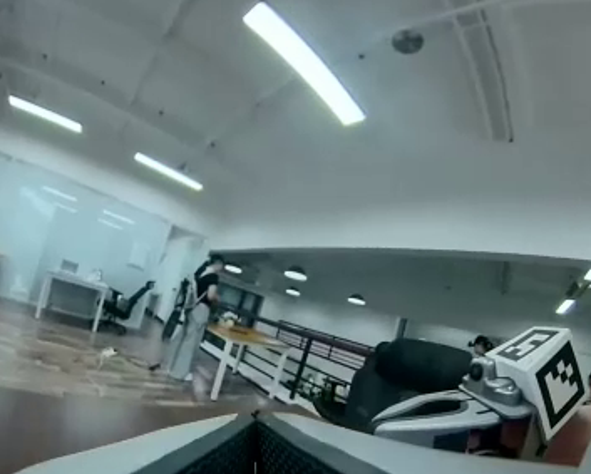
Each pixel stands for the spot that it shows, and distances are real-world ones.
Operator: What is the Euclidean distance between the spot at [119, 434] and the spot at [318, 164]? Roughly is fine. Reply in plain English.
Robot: The distance from the spot at [119, 434] to the spot at [318, 164] is 4.1 meters.
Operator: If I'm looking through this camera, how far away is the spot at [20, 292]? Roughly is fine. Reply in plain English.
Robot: From the viewpoint of this photo, the spot at [20, 292] is 2.6 meters away.
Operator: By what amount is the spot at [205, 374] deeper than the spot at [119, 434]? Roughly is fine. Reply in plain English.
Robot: The additional distance from the camera to the spot at [205, 374], beyond the spot at [119, 434], is 2.6 meters.
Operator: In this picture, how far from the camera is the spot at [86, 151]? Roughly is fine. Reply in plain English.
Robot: The spot at [86, 151] is at a depth of 3.8 meters.
